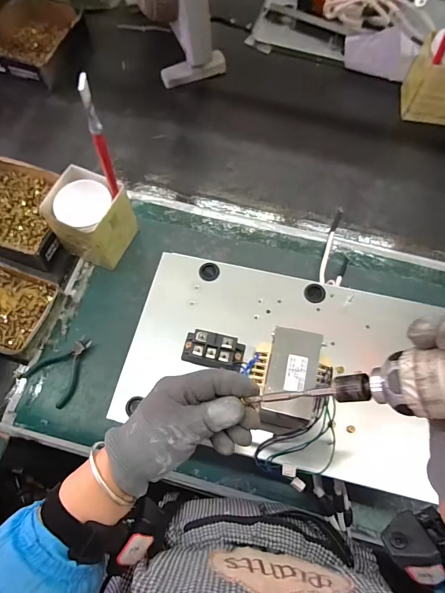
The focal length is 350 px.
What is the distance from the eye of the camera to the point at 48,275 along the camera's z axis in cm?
64.4

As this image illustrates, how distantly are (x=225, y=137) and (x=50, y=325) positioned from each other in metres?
0.549

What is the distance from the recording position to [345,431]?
0.416 m

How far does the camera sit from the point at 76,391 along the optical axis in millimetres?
547

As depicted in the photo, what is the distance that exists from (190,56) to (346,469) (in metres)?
0.872

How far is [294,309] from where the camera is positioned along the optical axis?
1.617 ft

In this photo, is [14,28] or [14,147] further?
[14,28]

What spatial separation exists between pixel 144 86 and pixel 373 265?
65.9 cm

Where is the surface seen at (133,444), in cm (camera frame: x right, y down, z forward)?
(-7.4, 12.4, 26.9)

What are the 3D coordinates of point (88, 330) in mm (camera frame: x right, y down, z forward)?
(-232, 65, 595)

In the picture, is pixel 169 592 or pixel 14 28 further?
pixel 14 28

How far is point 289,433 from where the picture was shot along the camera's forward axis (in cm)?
39.6

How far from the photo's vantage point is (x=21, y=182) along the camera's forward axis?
2.319ft

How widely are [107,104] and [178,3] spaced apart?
236 millimetres

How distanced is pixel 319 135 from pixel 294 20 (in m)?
0.332

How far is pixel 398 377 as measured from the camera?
0.194 metres

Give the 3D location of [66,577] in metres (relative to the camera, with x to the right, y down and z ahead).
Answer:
(-0.128, 0.230, 0.247)

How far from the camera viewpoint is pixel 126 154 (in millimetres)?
794

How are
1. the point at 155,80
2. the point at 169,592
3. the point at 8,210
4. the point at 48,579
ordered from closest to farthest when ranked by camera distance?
1. the point at 169,592
2. the point at 48,579
3. the point at 8,210
4. the point at 155,80

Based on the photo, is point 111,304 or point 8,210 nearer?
point 111,304

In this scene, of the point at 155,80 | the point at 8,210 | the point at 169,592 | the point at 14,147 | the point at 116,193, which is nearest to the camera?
the point at 169,592

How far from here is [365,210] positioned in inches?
29.26

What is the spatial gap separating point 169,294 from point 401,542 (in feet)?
1.257
